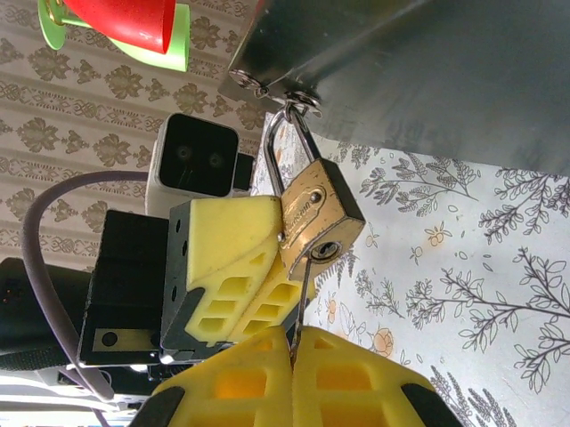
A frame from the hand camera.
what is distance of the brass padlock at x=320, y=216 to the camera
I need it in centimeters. 9.6 cm
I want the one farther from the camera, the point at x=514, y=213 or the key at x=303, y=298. the point at x=514, y=213
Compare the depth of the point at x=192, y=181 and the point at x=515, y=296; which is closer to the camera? the point at x=515, y=296
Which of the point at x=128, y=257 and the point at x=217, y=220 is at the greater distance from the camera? the point at x=128, y=257
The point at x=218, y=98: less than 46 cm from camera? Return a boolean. false
